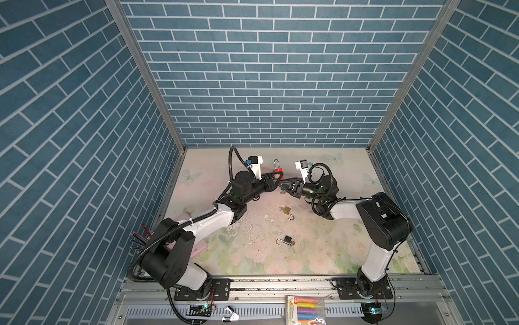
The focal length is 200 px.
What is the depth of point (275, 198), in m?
1.010
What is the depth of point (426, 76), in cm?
84.7
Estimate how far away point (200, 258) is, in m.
0.827
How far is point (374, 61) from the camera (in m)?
0.884
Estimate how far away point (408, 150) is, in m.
0.954
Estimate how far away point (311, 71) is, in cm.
90.6
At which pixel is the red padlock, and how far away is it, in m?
(279, 170), 0.794 m
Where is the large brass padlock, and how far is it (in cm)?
(286, 209), 96.1 cm
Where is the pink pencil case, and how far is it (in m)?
(202, 245), 0.829 m
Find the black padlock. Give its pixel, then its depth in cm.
(288, 240), 86.8 cm
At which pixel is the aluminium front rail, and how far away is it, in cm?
(432, 289), 77.2 cm
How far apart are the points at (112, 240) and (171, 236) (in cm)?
39.6
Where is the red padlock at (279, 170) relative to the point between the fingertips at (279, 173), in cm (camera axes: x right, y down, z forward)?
-0.1, -1.2, -2.2
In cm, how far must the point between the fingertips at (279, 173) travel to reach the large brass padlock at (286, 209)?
23.6
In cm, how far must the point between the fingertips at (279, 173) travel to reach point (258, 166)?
10.9
